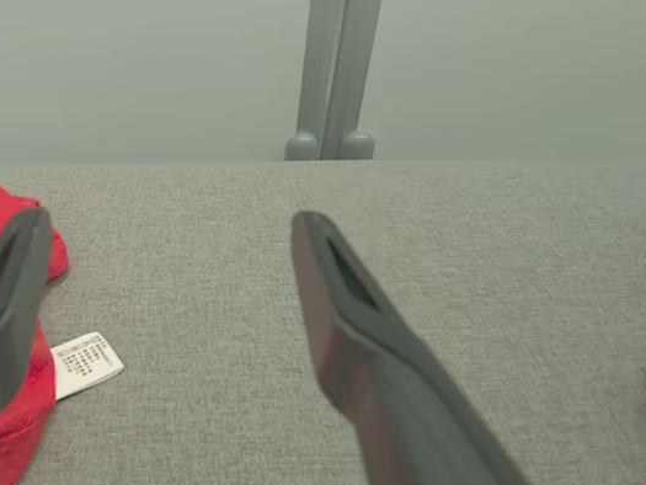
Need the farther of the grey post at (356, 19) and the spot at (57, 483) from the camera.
the grey post at (356, 19)

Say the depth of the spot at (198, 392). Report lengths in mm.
approx. 244 mm

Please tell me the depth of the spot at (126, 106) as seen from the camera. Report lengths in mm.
approx. 666 mm

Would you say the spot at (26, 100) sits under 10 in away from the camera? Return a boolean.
false

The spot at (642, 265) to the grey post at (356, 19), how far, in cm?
approx. 43.0 cm

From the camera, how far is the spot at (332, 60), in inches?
approx. 27.8 in

